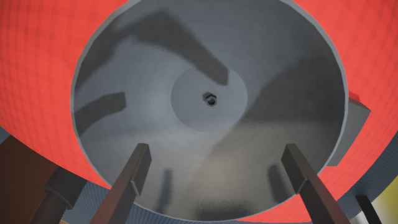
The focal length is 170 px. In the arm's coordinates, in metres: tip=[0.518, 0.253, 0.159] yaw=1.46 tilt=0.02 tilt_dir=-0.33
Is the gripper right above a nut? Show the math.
Nut: pixel (212, 103)
Spot straight below the gripper: (214, 104)
Offset right in the picture ≈ -0.001 m
Offset up in the picture ≈ 0.003 m
Picture right, in the arm's axes = (cos(yaw), sin(yaw)) = (cos(1.46), sin(1.46)) = (0.111, 0.994)
Picture up, in the arm's axes = (-sin(yaw), cos(yaw)) = (-0.994, 0.111)
Move = offset right * picture right + offset up * picture up = -0.001 * (0.111, 0.994) + 0.003 * (-0.994, 0.111) = (-0.003, -0.001) m
Target = tip + move = (0.518, 0.253) + (-0.003, -0.001) = (0.515, 0.252) m
Length of the move = sqrt((-0.003)^2 + (-0.001)^2) = 0.003 m
Lined up (within 0.02 m)? 0.003 < 0.02, so yes
